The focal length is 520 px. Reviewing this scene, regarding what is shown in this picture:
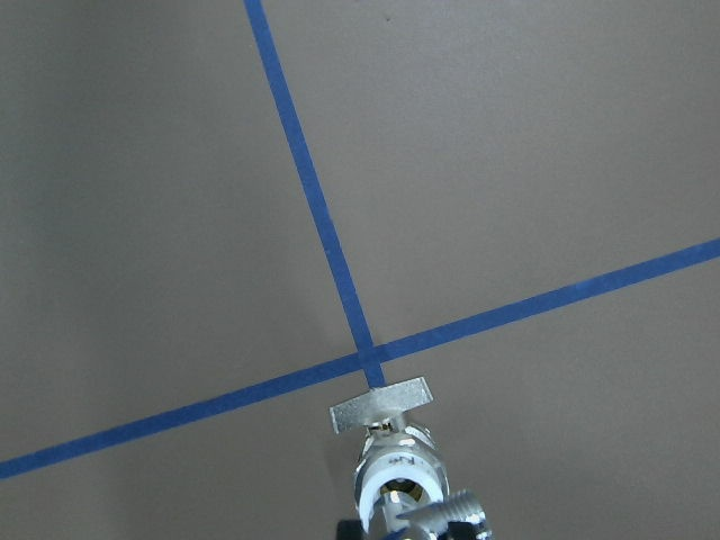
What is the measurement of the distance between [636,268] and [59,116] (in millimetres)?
352

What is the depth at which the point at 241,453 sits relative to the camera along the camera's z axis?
29.9cm

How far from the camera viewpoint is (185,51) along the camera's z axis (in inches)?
12.37

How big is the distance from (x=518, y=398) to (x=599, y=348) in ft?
0.173

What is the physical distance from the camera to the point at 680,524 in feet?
0.914

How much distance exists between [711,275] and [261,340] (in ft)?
0.834

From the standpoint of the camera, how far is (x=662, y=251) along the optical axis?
0.288m

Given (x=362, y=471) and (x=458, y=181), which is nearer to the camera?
(x=362, y=471)

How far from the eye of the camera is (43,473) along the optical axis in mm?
308

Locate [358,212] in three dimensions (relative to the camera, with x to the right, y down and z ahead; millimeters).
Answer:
(-1, -33, 301)

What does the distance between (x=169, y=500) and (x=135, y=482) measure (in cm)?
2.3

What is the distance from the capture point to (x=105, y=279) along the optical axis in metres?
0.311

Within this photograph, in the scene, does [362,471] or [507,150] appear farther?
[507,150]

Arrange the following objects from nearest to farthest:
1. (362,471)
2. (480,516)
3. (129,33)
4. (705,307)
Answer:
(480,516), (362,471), (705,307), (129,33)

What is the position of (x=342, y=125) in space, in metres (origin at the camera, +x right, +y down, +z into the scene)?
(-0.010, -0.084, 0.305)

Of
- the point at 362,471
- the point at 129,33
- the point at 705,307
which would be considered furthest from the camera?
the point at 129,33

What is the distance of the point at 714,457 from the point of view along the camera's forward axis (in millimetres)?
280

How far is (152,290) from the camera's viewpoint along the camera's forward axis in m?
0.308

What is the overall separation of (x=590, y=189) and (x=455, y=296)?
0.318 feet

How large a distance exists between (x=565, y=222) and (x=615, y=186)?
0.035 meters

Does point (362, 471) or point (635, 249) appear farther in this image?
point (635, 249)

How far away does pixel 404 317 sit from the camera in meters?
0.296

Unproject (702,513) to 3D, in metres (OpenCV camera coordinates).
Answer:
(0.185, 0.133, 0.278)
